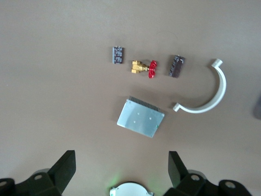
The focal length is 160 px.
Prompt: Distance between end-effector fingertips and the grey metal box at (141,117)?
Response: 13.7 in

